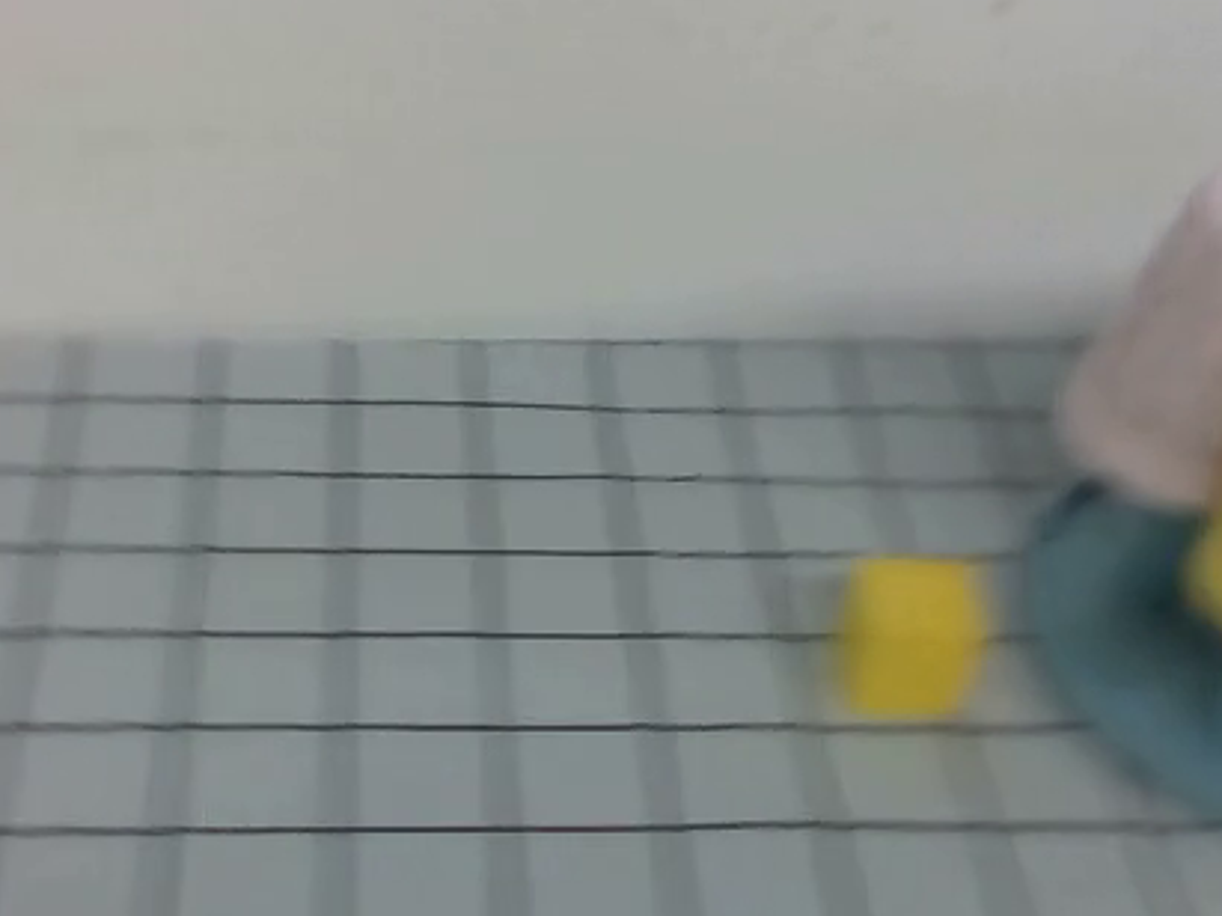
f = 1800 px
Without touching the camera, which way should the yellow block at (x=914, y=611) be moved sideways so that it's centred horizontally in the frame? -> Left.
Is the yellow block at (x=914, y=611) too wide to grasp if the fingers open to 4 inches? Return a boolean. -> False
